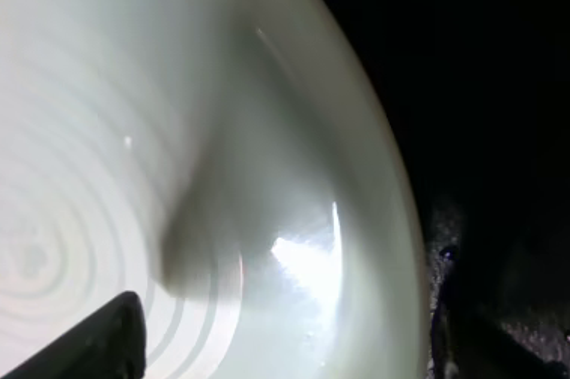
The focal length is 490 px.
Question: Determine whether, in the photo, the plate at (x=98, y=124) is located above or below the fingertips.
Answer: above

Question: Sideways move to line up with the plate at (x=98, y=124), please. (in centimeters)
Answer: left by 3.5 cm

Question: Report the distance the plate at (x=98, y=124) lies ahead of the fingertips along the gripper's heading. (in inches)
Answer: 0.6 in

